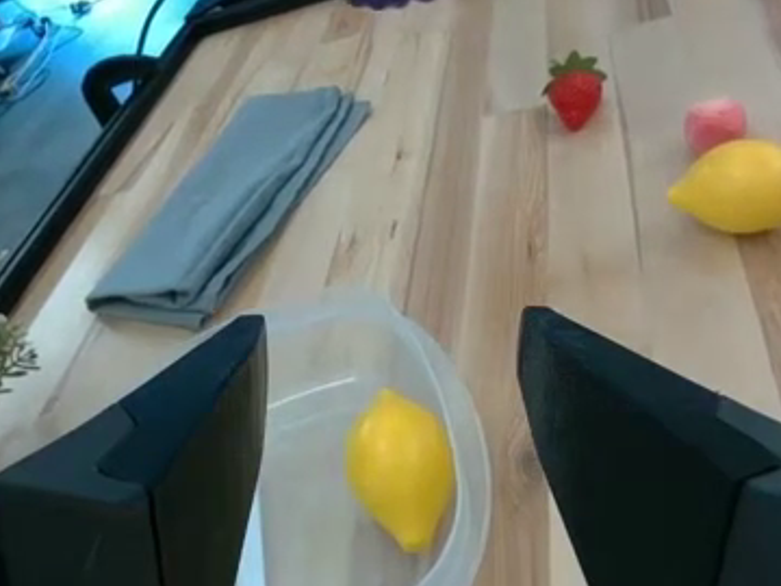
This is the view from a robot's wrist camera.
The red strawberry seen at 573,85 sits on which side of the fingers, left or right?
Looks like right.
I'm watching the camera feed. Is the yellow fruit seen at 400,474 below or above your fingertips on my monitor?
In the frame, the yellow fruit seen at 400,474 is below the fingertips.
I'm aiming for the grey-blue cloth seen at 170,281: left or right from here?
Left, that's it.
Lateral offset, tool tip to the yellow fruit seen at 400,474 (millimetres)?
Close to 18 millimetres right.
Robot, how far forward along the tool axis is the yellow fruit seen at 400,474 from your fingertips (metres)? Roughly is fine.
0.12 metres in the pointing direction.
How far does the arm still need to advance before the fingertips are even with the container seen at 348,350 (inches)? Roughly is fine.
9 inches in the pointing direction.
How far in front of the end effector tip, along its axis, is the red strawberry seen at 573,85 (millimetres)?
The red strawberry seen at 573,85 is 343 millimetres ahead.
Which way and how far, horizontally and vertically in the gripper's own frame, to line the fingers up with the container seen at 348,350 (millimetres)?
It's 2 millimetres right and 141 millimetres down in the gripper's frame.
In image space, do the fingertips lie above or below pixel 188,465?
The fingertips appear above pixel 188,465 in the camera image.
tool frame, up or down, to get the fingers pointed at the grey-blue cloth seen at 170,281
You'd move down.
